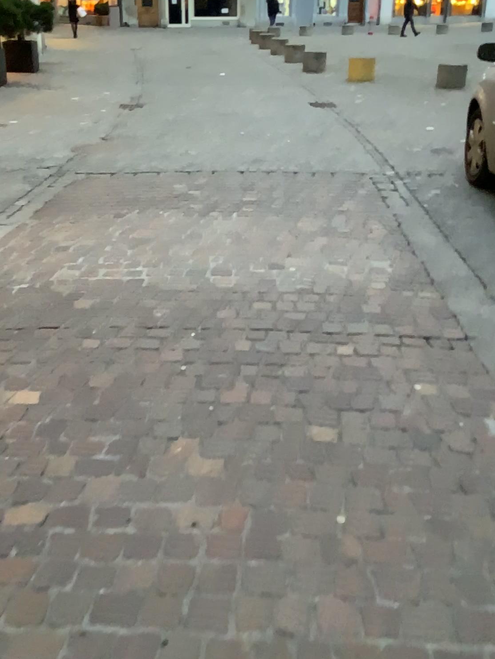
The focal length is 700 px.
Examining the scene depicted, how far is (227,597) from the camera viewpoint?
5.61 feet

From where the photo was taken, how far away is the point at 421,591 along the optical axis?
1757 mm

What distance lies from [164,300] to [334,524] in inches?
67.3

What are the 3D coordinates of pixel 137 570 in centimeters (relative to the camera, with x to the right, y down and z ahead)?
(-27, 60, 178)

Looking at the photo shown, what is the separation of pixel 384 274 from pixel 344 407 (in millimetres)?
1482

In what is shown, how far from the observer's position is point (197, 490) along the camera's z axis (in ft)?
6.77

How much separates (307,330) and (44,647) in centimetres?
187

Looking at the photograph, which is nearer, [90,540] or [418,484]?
[90,540]

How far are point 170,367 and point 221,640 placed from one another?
4.33 ft

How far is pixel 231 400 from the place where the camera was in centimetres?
255

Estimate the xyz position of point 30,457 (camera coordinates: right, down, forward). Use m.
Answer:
(-0.68, 0.40, 2.21)

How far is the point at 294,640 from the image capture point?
5.24 feet

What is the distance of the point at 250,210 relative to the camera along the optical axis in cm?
493

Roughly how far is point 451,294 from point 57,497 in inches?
92.9

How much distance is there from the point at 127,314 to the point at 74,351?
1.37 ft

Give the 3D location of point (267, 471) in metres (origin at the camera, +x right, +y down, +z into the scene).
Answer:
(0.06, 0.43, 2.17)

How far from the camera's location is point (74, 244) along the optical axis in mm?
4236

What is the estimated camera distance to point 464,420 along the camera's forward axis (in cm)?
251

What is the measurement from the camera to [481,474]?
2.22 m
